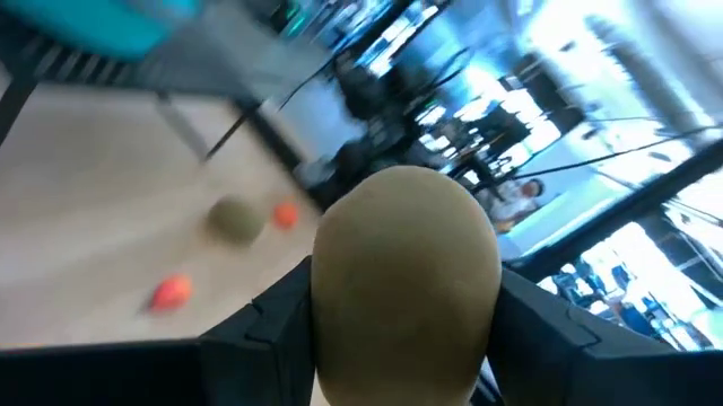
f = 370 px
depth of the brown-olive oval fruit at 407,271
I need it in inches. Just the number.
3

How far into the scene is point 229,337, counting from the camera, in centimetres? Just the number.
6

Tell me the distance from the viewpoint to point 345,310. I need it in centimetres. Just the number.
8

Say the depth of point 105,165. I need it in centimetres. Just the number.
42

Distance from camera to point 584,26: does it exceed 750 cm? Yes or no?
no

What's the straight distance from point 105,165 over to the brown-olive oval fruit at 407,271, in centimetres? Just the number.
47

